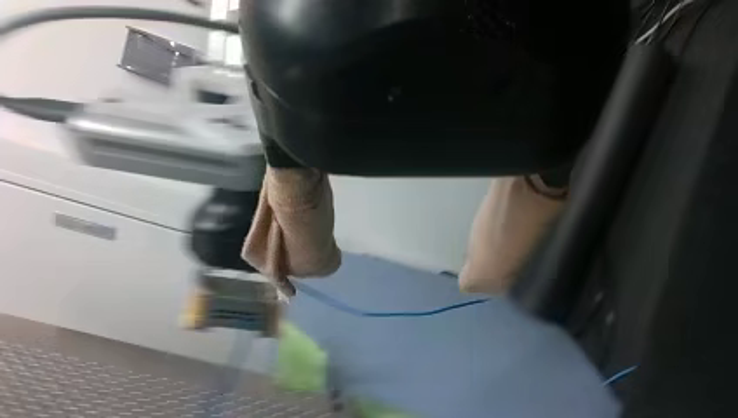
Question: Where along the depth axis is the surface at (x=665, y=21), counting from the camera?
[A] 174.9 cm [B] 115.3 cm [C] 402.5 cm [D] 265.3 cm
Answer: B

Question: How much is the distance from the surface at (x=665, y=21) to the surface at (x=622, y=159)?
[A] 17.0 cm [B] 33.4 cm
Answer: B

Question: whether the surface at (x=415, y=377) is farther from the viewer than the surface at (x=622, y=159)
[A] Yes [B] No
Answer: B

